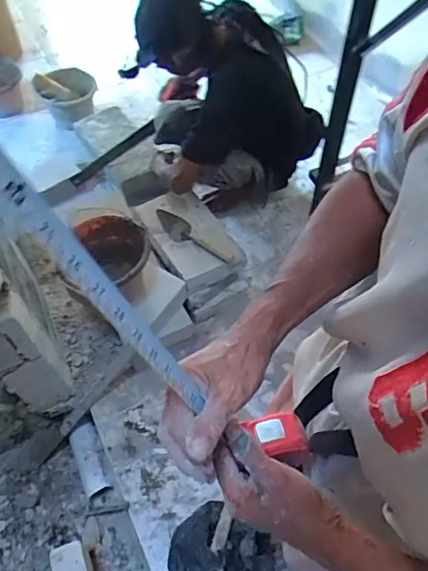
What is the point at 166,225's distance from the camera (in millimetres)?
1463

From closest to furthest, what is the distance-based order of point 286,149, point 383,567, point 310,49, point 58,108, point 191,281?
point 383,567 → point 191,281 → point 286,149 → point 58,108 → point 310,49

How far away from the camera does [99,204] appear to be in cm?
187.3

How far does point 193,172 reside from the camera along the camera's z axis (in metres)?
1.439

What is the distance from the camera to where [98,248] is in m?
1.331

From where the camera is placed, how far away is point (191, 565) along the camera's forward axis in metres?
1.108

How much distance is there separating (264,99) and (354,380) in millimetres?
1319

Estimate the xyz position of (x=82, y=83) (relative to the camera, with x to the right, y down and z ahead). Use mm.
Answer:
(-556, -853, 2071)

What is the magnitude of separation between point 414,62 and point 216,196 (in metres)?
0.952

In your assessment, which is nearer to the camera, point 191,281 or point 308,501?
point 308,501

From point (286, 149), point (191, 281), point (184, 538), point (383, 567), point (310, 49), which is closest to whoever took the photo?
point (383, 567)

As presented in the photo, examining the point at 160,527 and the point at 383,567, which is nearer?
the point at 383,567

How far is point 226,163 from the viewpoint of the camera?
1.495 meters

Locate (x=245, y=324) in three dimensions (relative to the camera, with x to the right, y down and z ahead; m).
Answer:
(0.027, 0.033, 0.420)

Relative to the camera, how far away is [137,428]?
1410 mm

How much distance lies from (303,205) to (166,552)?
124.6cm

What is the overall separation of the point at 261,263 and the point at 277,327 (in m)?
1.274

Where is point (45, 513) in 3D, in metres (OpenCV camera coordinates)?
(-0.502, 0.681, 1.436)

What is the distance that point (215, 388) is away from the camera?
0.387m

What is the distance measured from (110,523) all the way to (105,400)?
1.102ft

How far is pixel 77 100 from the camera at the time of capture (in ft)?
6.833

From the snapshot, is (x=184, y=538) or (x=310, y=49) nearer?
(x=184, y=538)

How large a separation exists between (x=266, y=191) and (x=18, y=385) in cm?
104.7
